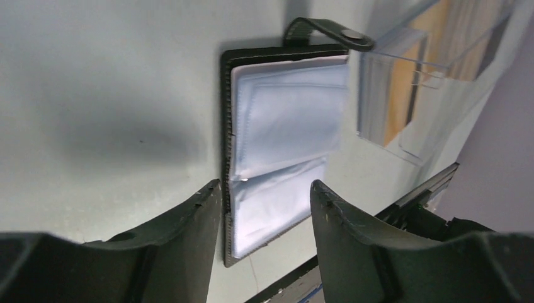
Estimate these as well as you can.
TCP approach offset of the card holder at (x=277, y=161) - 3 cm.
